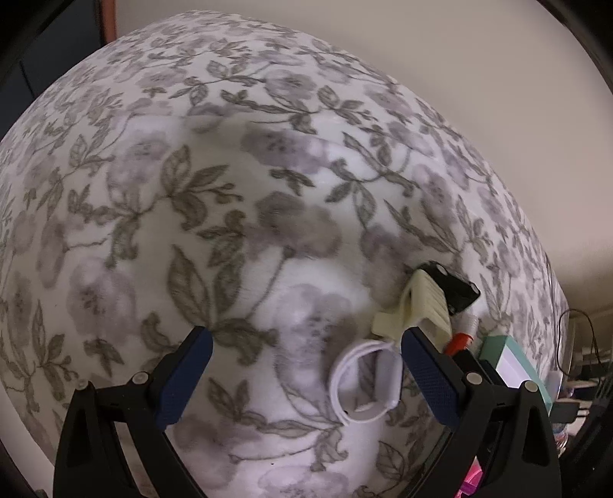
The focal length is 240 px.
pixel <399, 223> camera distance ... 19.3 cm
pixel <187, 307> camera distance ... 13.7 cm
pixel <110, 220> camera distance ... 13.4 cm
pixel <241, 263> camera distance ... 15.3 cm
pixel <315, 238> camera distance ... 17.1 cm
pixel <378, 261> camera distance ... 17.9 cm
